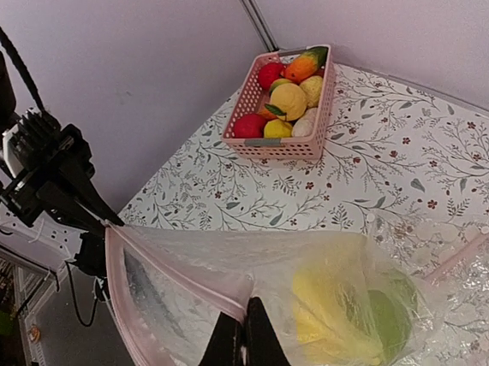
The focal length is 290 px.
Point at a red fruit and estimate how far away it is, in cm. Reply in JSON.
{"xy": [248, 126], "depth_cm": 62.0}
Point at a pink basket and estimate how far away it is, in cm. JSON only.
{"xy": [305, 147], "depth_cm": 55.1}
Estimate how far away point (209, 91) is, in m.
0.862
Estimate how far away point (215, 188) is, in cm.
66.4
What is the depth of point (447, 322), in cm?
30.0
